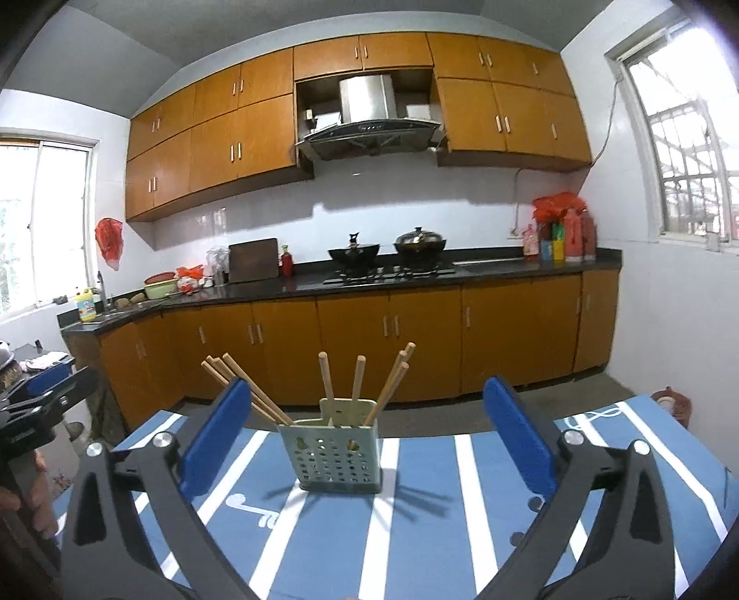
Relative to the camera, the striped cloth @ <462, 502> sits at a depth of 12.6 inches.
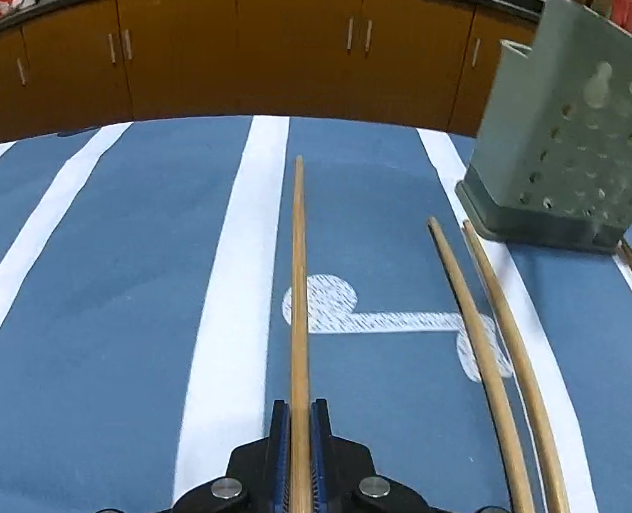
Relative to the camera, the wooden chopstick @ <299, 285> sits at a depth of 6.5 inches.
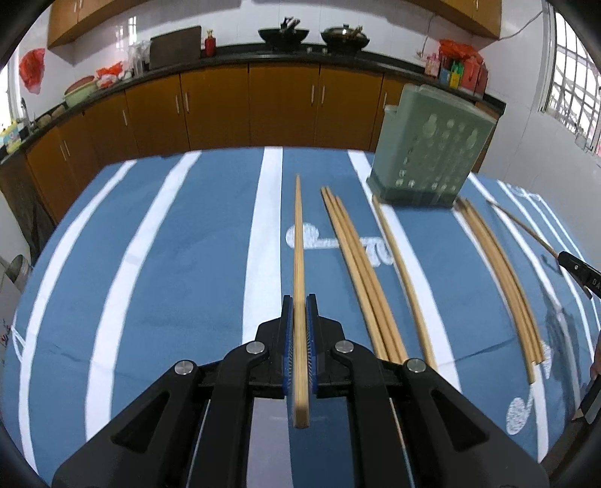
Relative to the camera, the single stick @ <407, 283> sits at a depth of 7.4 inches.
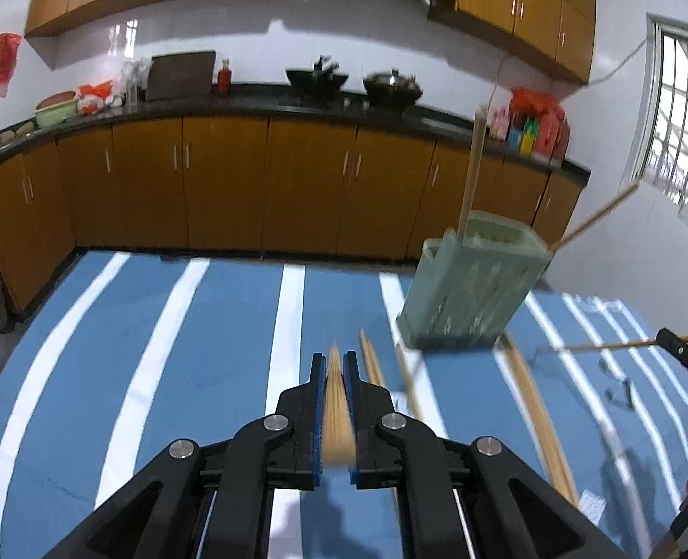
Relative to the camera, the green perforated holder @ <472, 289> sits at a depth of 11.3 inches.
